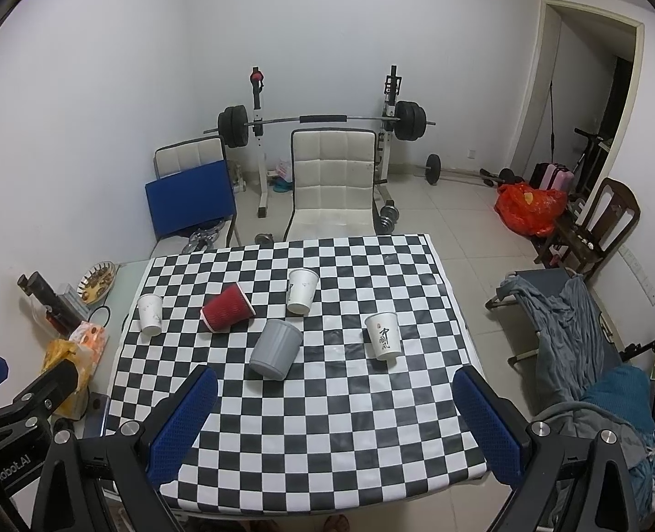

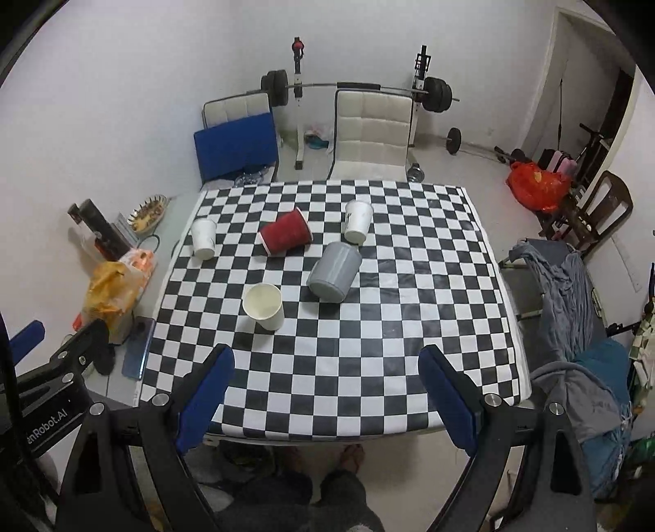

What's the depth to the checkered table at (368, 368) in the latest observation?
From where the picture was taken, the checkered table at (368, 368) in the latest observation is about 1.6 ft away.
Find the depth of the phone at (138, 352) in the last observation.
The phone at (138, 352) in the last observation is at a depth of 1.6 ft.
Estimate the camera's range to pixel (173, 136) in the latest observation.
The distance from the camera to pixel (173, 136) in the latest observation comes out to 3.1 ft.
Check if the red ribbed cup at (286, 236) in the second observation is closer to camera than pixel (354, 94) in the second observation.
yes
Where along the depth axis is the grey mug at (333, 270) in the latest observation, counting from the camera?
The camera is separated from the grey mug at (333, 270) in the latest observation by 1.7 ft.
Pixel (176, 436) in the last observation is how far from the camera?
The distance between the lens and pixel (176, 436) in the last observation is 0.2 ft.
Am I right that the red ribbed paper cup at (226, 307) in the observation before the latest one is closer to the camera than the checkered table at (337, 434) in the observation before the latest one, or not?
no
